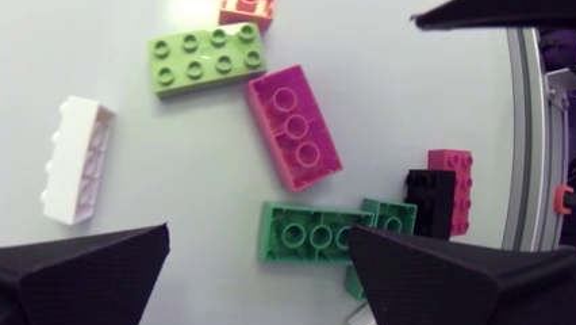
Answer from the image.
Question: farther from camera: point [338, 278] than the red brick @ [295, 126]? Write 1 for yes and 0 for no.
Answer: 1

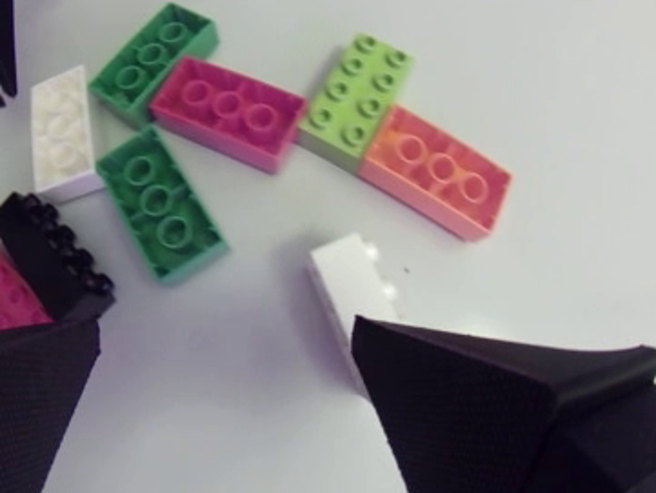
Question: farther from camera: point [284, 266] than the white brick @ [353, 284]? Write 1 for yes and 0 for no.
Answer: 1

